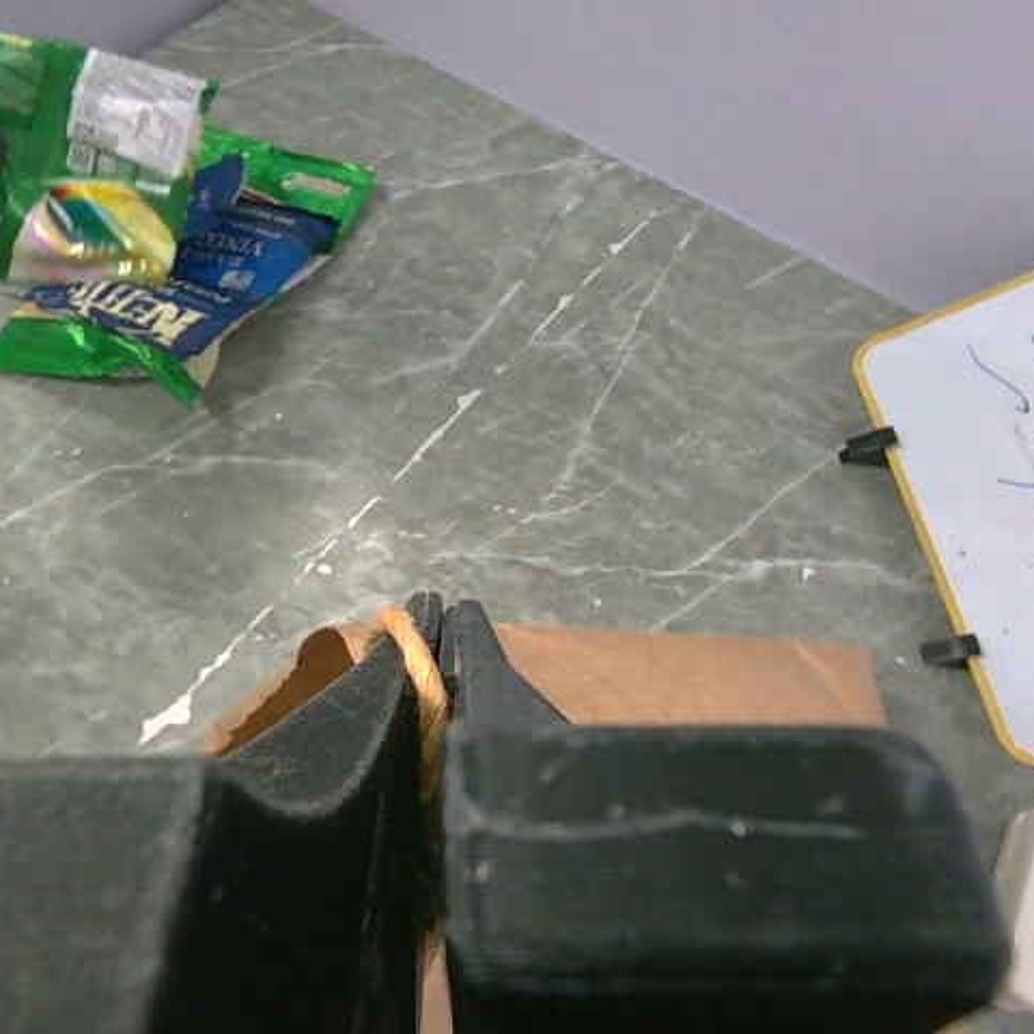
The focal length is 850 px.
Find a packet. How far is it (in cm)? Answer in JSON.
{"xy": [87, 199], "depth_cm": 41.4}
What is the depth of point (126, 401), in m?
0.615
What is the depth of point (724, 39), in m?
0.614
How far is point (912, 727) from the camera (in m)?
0.505
